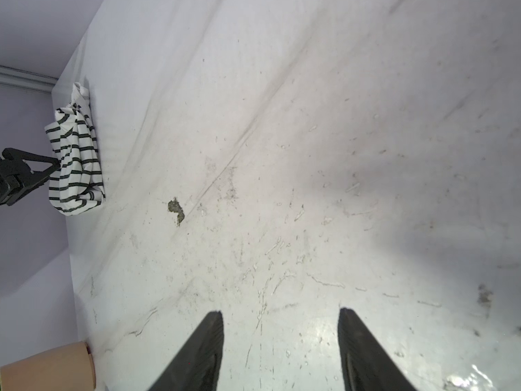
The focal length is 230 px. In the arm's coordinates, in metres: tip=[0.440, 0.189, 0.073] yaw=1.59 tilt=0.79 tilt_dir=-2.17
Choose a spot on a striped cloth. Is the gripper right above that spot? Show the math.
Striped cloth: pixel (76, 193)
Spot straight below the gripper: (333, 279)
Gap right in the picture ≈ -0.417 m
Gap up in the picture ≈ 0.034 m
Picture right, in the arm's axes = (cos(yaw), sin(yaw)) = (cos(1.59), sin(1.59)) = (-0.019, 1.000)
Picture up, in the arm's axes = (-sin(yaw), cos(yaw)) = (-1.000, -0.019)
Move = gap right × picture right + gap up × picture up = -0.417 × (-0.019, 1.000) + 0.034 × (-1.000, -0.019) = (-0.026, -0.418) m
New position = tip + move = (0.440, 0.189) + (-0.026, -0.418) = (0.414, -0.229) m
Length of the move = √((-0.026)² + (-0.418)²) = 0.419 m
Lined up (within 0.02 m)? 0.419 ≥ 0.02, so no
